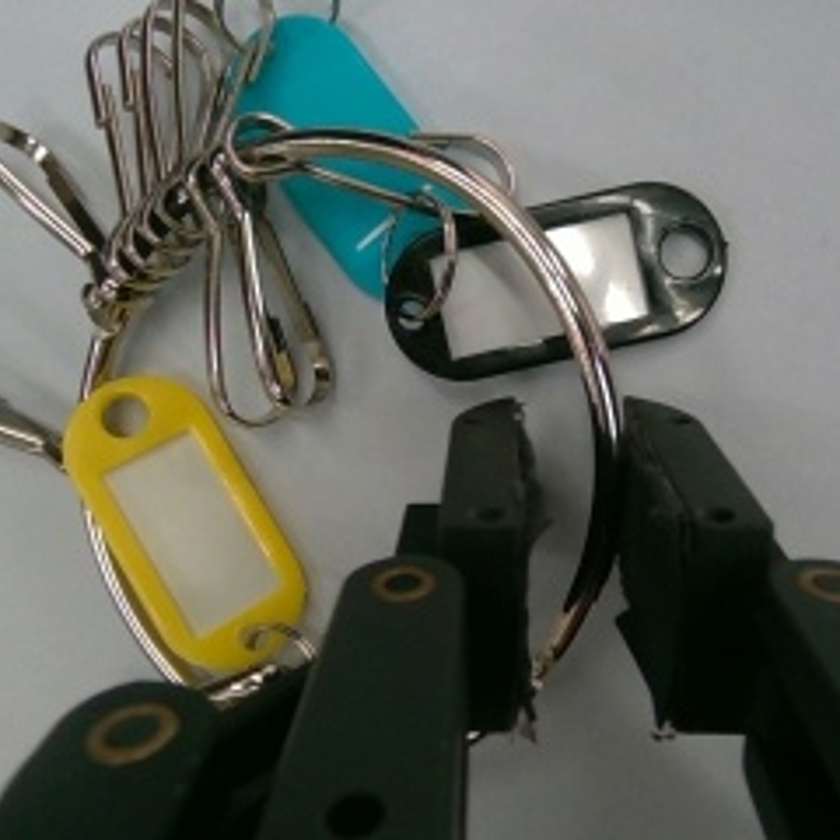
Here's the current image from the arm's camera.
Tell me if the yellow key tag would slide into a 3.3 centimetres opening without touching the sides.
yes
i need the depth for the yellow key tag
12 centimetres
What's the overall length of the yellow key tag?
5 centimetres
